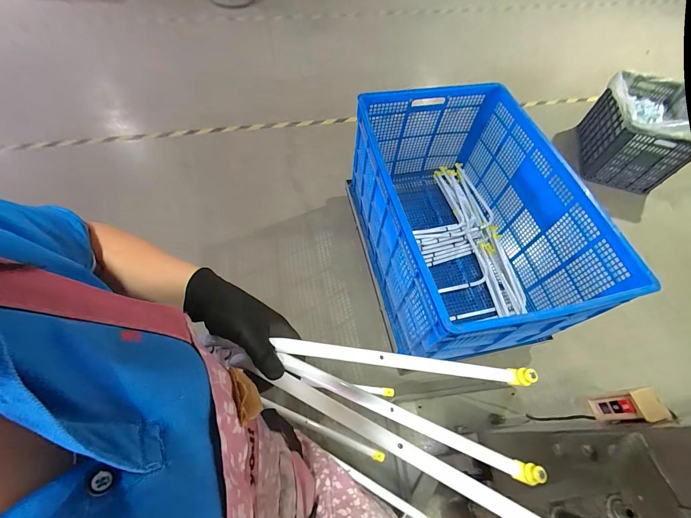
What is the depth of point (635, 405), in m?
0.52
